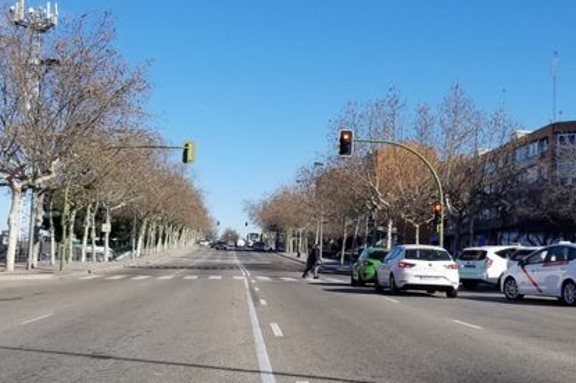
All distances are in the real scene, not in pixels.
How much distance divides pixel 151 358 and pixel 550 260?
47.8 feet

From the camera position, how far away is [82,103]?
1445 inches

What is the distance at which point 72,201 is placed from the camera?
5471 centimetres

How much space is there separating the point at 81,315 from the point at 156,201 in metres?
56.7

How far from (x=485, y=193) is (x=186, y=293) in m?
31.4

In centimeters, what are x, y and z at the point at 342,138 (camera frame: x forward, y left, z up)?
(3367, -217, 213)

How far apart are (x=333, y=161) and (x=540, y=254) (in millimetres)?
34769

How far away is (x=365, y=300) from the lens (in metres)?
23.4

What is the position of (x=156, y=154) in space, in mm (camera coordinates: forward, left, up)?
(64515, 10034, 2778)

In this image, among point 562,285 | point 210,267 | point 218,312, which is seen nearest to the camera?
point 218,312

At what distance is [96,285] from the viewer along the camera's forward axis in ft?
101

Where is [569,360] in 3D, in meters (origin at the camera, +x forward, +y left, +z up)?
(10.95, -3.74, -2.24)

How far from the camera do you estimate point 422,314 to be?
18369 millimetres

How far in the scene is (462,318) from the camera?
17551 mm

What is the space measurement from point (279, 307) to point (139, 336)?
7414 mm

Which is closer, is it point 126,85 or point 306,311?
point 306,311

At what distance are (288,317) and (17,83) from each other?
74.0 ft

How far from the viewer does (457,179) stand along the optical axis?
51232 mm

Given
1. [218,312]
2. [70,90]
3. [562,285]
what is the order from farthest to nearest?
[70,90], [562,285], [218,312]

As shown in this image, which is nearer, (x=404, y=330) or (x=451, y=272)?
(x=404, y=330)

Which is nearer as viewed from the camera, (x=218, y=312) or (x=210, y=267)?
(x=218, y=312)

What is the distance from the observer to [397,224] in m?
77.4

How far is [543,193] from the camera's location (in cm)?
4824
